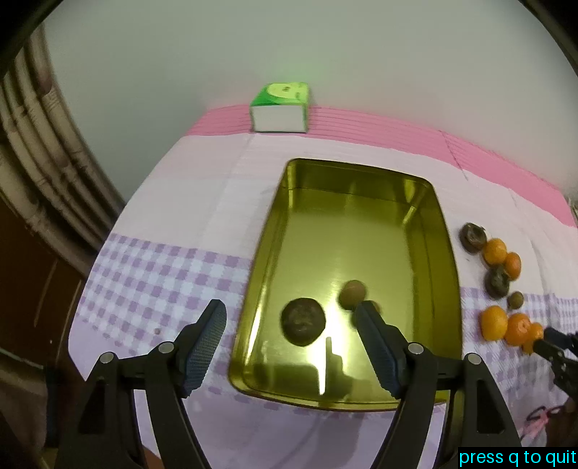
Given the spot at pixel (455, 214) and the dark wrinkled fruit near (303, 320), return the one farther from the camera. spot at pixel (455, 214)
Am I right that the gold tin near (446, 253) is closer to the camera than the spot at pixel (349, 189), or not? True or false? True.
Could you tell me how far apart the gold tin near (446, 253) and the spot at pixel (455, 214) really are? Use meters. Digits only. 0.123
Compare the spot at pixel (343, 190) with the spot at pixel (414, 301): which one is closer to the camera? spot at pixel (414, 301)
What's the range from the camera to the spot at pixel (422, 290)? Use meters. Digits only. 0.195
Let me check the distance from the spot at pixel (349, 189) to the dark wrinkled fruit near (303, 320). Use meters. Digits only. 0.170
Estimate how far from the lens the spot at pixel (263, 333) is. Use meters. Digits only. 0.182
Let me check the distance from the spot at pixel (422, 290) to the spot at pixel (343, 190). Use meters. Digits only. 0.150
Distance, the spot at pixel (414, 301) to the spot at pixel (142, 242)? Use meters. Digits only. 0.323
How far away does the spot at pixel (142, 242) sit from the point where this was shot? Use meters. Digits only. 0.241
